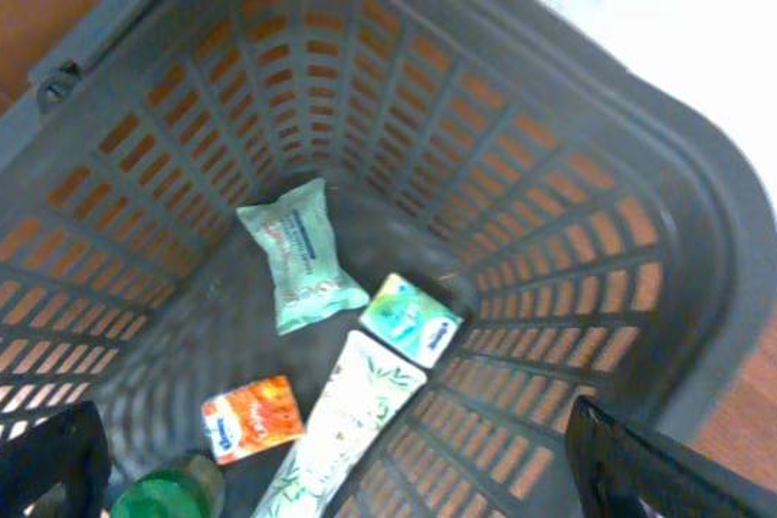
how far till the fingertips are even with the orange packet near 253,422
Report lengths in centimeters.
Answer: Approximately 21.8 centimeters.
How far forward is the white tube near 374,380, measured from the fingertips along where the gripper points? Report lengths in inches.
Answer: Approx. 9.4 inches.
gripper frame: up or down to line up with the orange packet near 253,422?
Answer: Move down.
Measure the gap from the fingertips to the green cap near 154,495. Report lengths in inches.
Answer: approx 11.3 inches
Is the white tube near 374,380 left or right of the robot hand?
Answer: Looks like right.
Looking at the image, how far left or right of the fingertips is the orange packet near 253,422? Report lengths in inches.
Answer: Maybe 2.8 inches left.
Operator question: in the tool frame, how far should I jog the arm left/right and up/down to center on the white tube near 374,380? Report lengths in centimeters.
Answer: Move the gripper 2.9 centimeters right and 19.2 centimeters down.
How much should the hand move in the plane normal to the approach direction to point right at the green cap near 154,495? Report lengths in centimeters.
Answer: Aligning the claw with the green cap near 154,495 in the gripper frame takes 12.8 centimeters left and 21.3 centimeters down.
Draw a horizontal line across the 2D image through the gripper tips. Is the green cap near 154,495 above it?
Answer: No.
